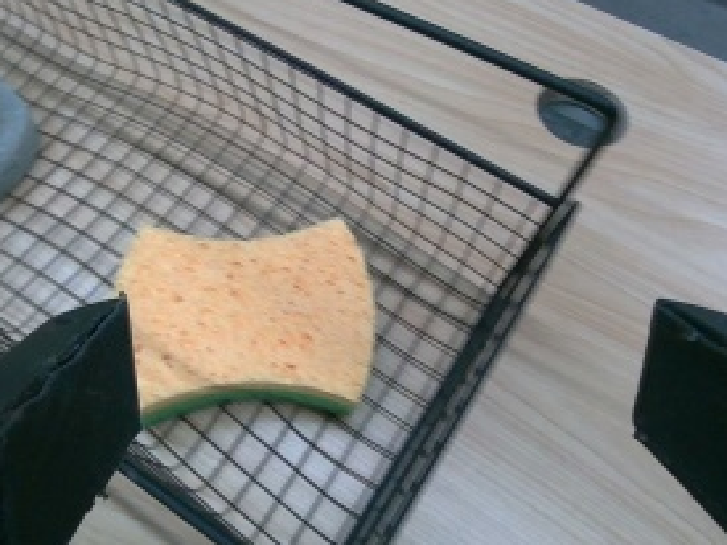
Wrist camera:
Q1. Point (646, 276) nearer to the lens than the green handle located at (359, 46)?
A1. Not visible

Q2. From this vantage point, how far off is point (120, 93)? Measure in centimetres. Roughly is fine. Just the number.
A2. 30

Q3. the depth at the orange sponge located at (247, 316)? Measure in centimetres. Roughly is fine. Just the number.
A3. 21

